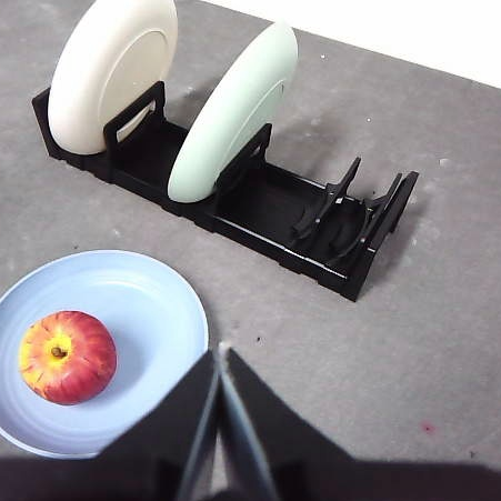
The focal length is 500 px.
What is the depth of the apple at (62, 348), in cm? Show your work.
Actual size ~ 7.3 cm
Edges: (46, 316), (87, 399)
Size in the image = sqrt((87 - 46)**2 + (399 - 316)**2) = 93 px
Distance from the camera = focal length * actual size / size in the image = 500 * 7.3 / 93 = 39.2 cm
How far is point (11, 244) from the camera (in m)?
0.522
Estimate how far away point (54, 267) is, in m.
0.479
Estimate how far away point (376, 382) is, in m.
0.438
